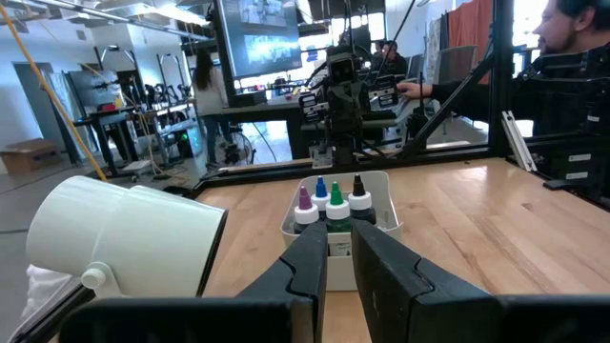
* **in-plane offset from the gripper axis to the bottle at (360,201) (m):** 0.052 to the right, then 0.099 down
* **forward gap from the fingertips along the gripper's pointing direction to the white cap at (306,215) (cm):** 21.4
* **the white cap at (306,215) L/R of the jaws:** left
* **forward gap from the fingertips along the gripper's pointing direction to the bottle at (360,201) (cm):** 23.8
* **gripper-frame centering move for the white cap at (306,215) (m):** 0.012 to the left, then 0.105 down
